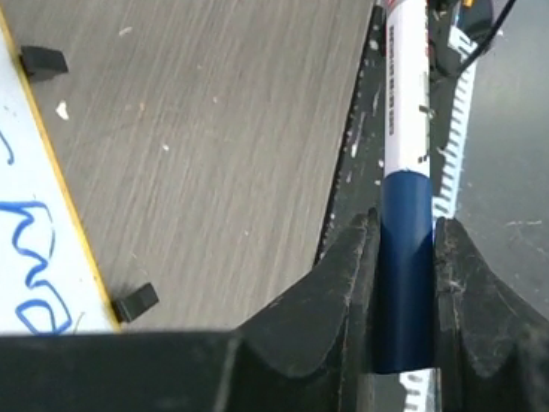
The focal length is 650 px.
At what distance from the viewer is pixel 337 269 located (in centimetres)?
10.8

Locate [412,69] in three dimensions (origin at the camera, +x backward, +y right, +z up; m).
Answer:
(-0.144, 0.032, 0.031)

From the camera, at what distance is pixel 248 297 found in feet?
1.475

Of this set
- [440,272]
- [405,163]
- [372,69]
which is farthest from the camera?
[372,69]

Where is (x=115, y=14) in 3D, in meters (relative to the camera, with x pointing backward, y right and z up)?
(-0.421, -0.097, 0.120)

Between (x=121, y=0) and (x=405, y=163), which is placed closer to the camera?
(x=405, y=163)

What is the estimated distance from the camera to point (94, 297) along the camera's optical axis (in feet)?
1.203

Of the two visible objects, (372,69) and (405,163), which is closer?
(405,163)

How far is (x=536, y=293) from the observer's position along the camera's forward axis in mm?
609

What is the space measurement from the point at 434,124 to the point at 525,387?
1.784ft

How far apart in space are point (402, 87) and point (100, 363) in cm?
11.8

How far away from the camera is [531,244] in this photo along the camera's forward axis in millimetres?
615

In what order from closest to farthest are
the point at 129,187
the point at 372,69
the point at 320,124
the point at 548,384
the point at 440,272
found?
the point at 548,384, the point at 440,272, the point at 129,187, the point at 320,124, the point at 372,69

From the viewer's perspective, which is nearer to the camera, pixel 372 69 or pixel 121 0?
pixel 121 0

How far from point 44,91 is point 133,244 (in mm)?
101

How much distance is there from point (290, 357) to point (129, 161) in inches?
14.02

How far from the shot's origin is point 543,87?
0.659m

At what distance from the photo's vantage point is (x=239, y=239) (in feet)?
1.478

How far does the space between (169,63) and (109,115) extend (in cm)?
5.4

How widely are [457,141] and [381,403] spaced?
24.0cm

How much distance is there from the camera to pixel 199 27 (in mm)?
450

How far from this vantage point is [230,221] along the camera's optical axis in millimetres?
448

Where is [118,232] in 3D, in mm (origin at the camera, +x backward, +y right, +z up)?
(-410, -89, -14)
